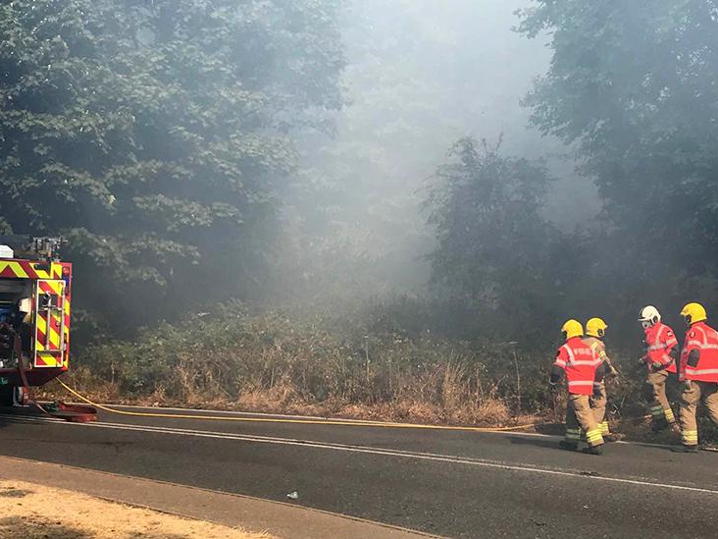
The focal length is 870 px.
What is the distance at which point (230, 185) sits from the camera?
18525 mm

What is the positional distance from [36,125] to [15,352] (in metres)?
5.37

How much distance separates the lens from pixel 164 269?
18.8 meters

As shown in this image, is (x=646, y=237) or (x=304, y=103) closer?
(x=646, y=237)

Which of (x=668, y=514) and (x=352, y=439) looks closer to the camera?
(x=668, y=514)

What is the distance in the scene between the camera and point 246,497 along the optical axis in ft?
23.8

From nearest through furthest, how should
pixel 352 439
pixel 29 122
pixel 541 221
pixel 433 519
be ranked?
pixel 433 519
pixel 352 439
pixel 29 122
pixel 541 221

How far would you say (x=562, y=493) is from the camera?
7.32 metres

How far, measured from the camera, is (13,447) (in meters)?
9.58

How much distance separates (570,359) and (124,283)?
35.4ft

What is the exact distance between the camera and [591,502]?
702 centimetres

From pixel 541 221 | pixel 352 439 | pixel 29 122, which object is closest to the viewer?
pixel 352 439

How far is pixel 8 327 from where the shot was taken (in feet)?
38.1

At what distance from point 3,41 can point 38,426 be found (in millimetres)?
7169

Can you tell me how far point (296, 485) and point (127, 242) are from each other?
10881mm

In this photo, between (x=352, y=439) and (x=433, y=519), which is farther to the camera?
(x=352, y=439)

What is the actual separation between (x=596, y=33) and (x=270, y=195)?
8.27 m

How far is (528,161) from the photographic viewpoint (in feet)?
63.9

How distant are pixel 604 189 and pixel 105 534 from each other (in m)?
13.4

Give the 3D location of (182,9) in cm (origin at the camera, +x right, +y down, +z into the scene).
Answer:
(-391, -576, 1930)

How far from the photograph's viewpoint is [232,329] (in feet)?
56.2

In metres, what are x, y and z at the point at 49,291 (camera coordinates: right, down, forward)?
(-4.28, 0.30, 12.00)

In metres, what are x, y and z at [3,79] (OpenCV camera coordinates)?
(-6.50, -3.48, 15.87)
